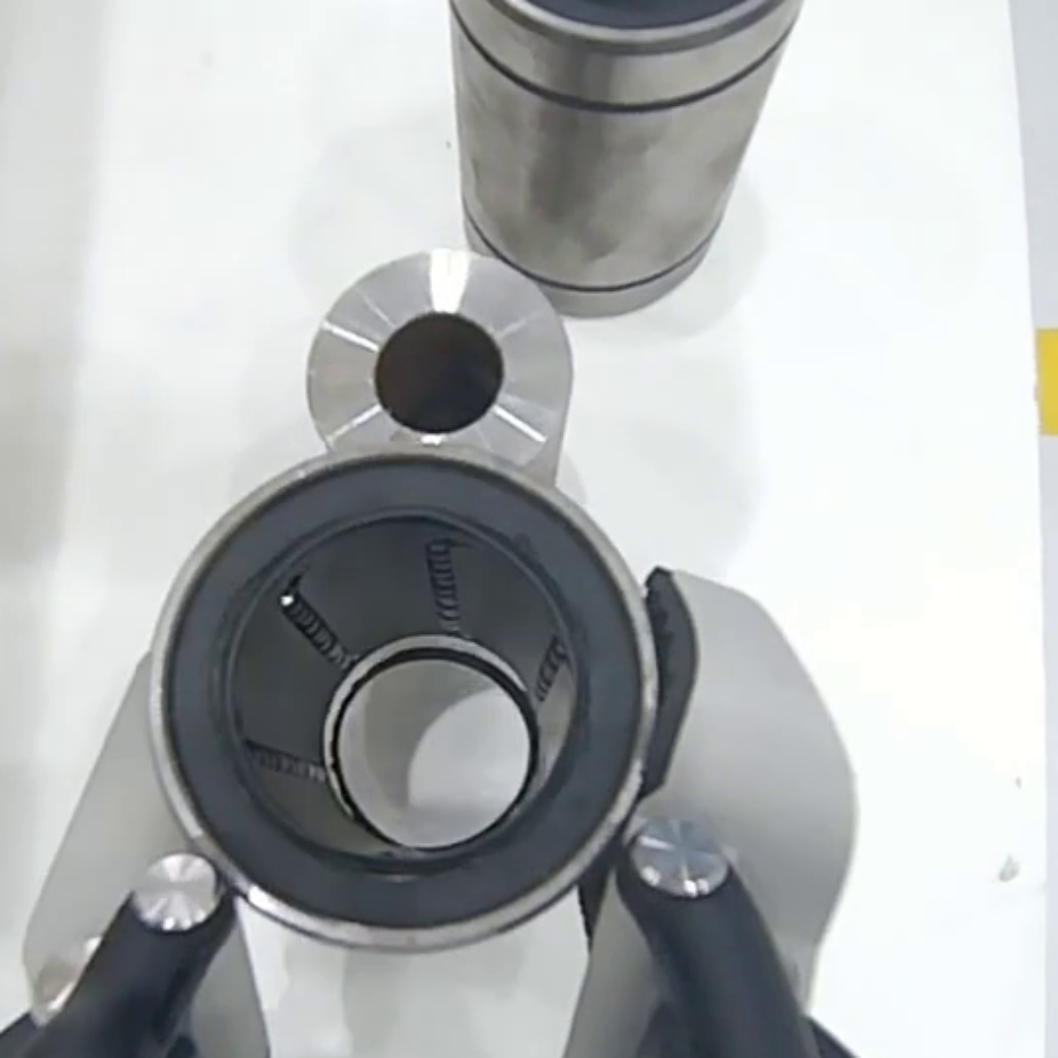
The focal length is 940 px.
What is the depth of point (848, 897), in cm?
16.4
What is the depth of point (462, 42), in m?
0.134
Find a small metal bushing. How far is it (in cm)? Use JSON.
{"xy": [442, 365], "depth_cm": 13.4}
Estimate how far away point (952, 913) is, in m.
0.162
